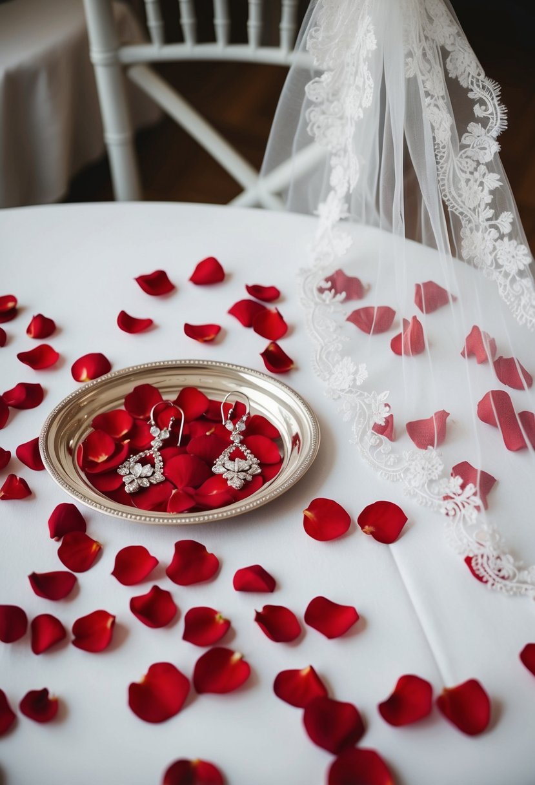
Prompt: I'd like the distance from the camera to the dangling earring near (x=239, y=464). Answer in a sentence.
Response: I'd say 67.4 cm.

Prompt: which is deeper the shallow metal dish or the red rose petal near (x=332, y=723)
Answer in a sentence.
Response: I think the shallow metal dish.

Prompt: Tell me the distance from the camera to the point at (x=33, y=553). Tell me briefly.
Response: Somewhere near 62.8 cm.

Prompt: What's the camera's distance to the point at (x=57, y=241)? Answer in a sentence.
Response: The point at (x=57, y=241) sits about 87.3 cm away.

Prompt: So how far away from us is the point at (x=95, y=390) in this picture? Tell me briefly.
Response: Estimated at 71.8 cm.

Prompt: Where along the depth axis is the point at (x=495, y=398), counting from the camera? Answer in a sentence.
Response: It's roughly 69.2 cm from the lens.

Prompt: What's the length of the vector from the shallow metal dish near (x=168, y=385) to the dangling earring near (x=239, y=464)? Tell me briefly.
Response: roughly 9.0 cm

